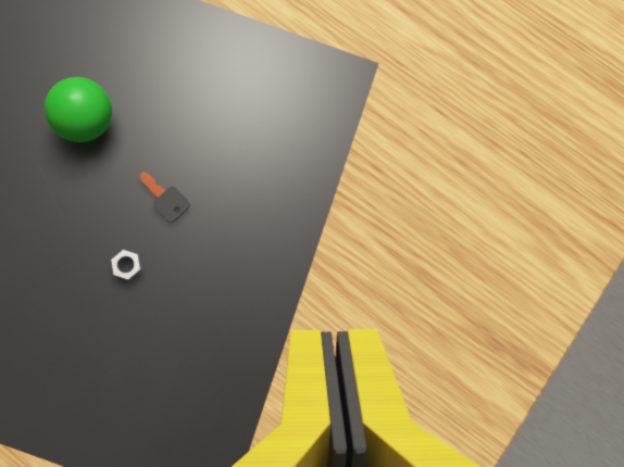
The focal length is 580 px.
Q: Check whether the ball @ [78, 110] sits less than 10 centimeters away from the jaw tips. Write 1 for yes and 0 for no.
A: 0
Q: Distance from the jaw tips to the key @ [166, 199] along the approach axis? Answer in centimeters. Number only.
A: 24.9
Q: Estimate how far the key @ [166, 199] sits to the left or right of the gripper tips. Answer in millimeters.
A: left 76
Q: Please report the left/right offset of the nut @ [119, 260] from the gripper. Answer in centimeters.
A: left 10.3
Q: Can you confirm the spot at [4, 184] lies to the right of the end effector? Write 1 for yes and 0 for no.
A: 0
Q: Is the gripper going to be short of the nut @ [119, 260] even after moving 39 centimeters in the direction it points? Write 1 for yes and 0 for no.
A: 0
